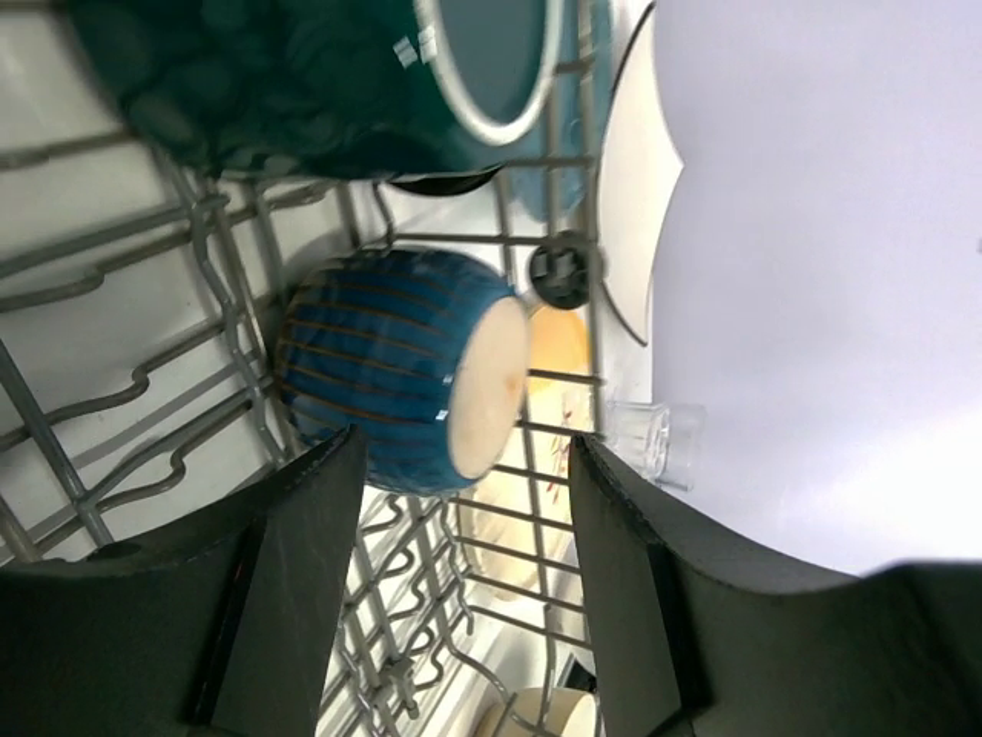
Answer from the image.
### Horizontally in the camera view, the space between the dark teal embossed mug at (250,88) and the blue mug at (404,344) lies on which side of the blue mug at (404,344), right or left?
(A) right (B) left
(B) left

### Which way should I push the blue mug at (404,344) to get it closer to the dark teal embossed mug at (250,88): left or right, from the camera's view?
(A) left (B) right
(A) left

